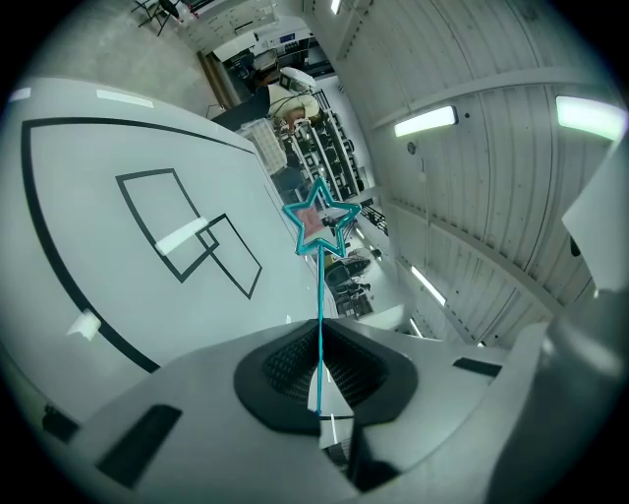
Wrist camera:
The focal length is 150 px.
Camera distance of the point at (237, 327)?
Options: 32.9 centimeters | 21.7 centimeters | 9.4 centimeters | 14.3 centimeters
Answer: 14.3 centimeters
Camera distance of the point at (373, 120)?
Options: 124.1 centimeters | 1082.8 centimeters | 255.4 centimeters | 525.9 centimeters
Answer: 255.4 centimeters
Camera distance of the point at (455, 239)?
Options: 184.4 centimeters | 367.3 centimeters | 92.6 centimeters
Answer: 184.4 centimeters
Camera distance of the point at (446, 312)?
Options: 268.5 centimeters | 1018.7 centimeters | 1984.3 centimeters | 523.0 centimeters
Answer: 268.5 centimeters
Camera distance of the point at (254, 205)?
Options: 65.4 centimeters | 96.5 centimeters | 30.0 centimeters | 44.3 centimeters
Answer: 30.0 centimeters
